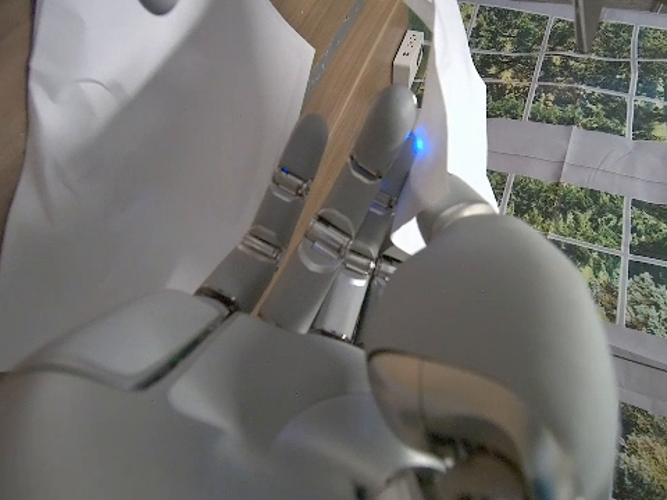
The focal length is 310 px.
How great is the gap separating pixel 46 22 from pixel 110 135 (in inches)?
1.89

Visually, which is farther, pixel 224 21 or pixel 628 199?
pixel 628 199

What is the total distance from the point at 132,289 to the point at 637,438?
57.3 centimetres

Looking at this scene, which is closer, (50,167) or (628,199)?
(50,167)

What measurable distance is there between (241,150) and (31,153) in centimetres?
14.7

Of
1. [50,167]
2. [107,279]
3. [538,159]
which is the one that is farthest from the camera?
[538,159]

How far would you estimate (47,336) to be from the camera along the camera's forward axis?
188mm

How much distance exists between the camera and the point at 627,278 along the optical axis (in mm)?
429

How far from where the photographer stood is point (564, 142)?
0.58 m

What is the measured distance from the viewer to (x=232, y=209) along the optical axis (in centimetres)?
30.2

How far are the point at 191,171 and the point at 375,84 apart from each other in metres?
0.55

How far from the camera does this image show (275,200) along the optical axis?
12.1 centimetres

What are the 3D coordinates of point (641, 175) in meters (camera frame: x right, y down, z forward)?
(0.560, -0.126, 0.502)

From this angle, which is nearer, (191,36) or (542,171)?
(191,36)

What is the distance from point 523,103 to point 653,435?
0.61 meters

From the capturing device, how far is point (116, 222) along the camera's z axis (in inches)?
7.95

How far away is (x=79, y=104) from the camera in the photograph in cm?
18.2

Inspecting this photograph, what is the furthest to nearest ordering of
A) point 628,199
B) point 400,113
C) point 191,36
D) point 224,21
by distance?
point 628,199
point 224,21
point 191,36
point 400,113

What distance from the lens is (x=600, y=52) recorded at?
0.68 m

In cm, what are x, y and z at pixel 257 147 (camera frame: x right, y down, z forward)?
(-7.3, -9.4, 32.5)

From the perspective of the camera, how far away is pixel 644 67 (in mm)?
624

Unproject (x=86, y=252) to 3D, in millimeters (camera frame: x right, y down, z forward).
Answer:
(-138, 2, 195)

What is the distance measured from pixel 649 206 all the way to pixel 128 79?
2.344 feet
